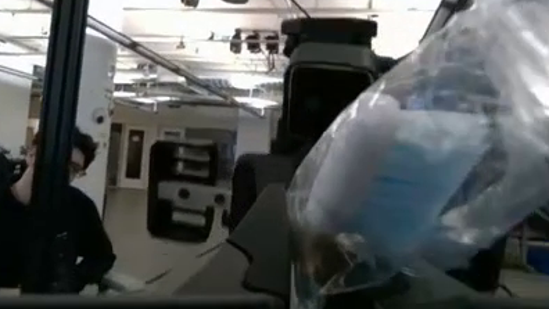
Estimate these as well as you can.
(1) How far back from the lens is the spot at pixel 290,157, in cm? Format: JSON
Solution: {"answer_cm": 23.8}
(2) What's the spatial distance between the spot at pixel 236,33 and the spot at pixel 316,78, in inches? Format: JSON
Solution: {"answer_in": 178.2}
